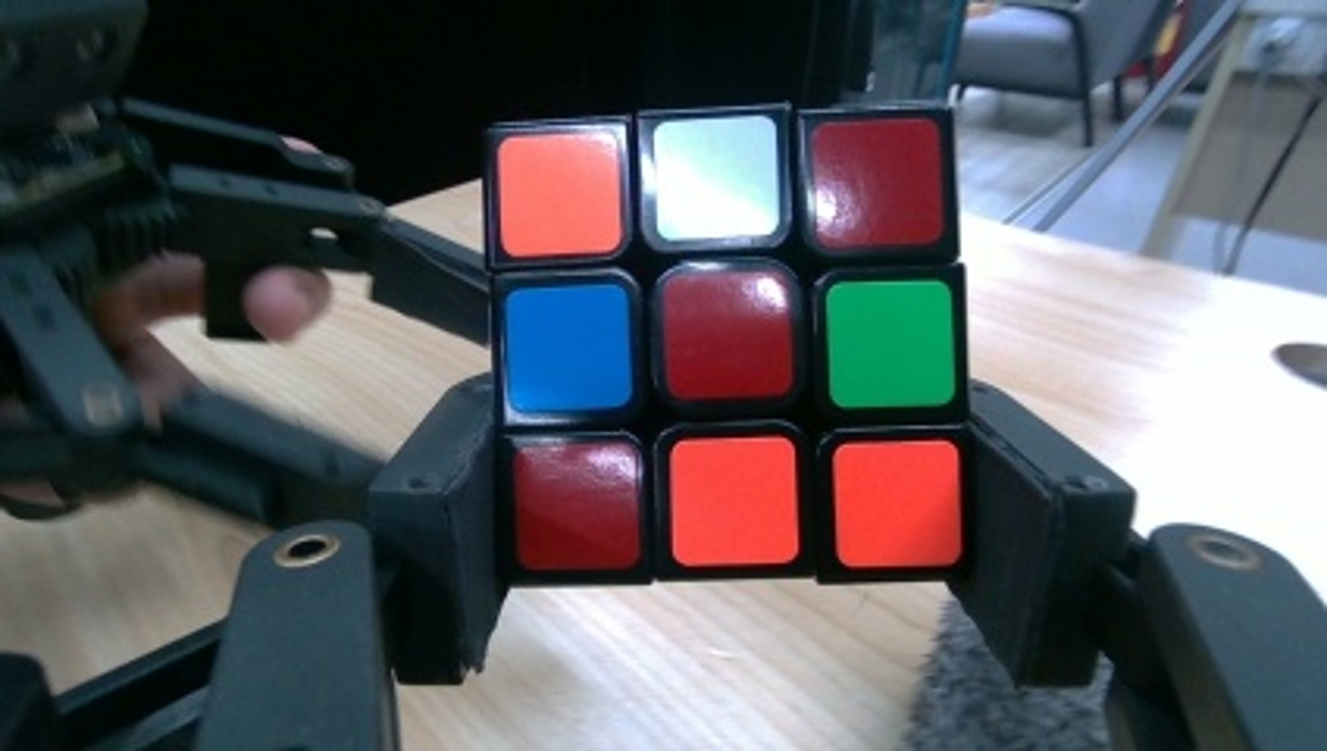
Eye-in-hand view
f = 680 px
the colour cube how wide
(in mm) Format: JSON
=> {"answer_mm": 58}
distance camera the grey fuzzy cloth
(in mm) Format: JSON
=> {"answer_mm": 144}
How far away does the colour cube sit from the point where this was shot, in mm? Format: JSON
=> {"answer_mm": 84}
